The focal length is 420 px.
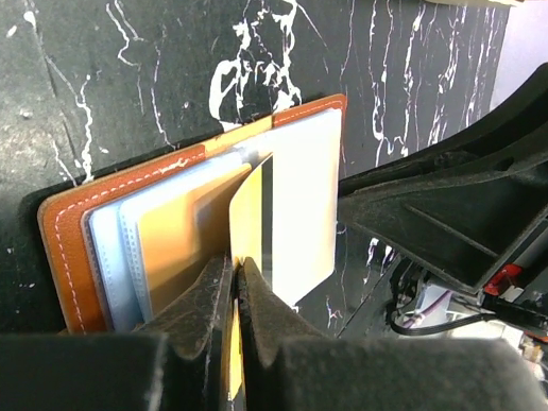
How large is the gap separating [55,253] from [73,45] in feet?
0.168

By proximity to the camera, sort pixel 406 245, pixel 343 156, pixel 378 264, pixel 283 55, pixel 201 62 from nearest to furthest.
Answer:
pixel 201 62, pixel 283 55, pixel 406 245, pixel 343 156, pixel 378 264

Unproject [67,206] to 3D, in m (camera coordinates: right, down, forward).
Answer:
(-0.051, 0.000, 0.099)

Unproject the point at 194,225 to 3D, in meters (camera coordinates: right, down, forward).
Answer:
(-0.025, 0.006, 0.132)

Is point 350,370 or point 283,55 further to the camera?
point 283,55

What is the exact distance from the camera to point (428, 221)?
8.29 inches

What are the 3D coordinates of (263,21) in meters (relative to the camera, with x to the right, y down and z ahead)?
(-0.004, -0.068, 0.155)

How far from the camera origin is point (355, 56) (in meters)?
0.224

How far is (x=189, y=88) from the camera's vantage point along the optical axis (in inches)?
5.20

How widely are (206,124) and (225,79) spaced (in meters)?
0.018

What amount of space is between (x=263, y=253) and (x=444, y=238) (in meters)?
0.097

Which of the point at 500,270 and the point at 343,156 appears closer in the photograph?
the point at 500,270

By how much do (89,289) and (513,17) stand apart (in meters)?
0.640

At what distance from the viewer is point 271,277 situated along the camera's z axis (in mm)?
184

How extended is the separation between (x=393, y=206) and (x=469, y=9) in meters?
0.274

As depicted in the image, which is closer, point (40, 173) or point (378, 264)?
point (40, 173)

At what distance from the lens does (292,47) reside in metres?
0.174

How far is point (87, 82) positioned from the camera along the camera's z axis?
10.3 centimetres

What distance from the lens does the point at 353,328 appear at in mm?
342

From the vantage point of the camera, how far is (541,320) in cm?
39.0

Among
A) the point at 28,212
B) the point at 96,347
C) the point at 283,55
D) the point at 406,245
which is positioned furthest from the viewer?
the point at 406,245

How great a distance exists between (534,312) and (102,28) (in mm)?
423

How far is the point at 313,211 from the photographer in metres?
0.200
